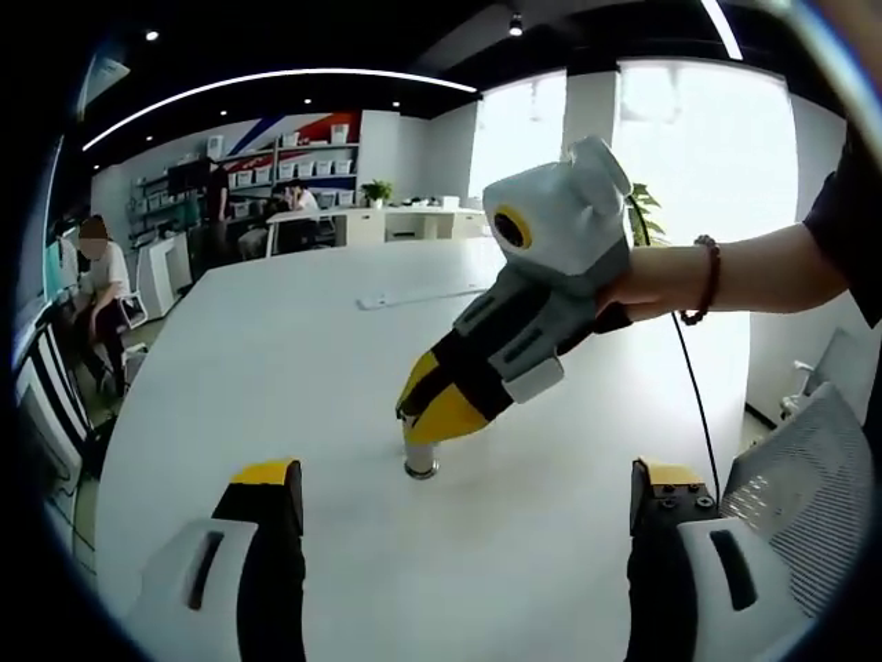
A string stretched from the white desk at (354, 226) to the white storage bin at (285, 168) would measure 291.3 cm.
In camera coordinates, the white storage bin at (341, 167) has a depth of 438.7 cm.
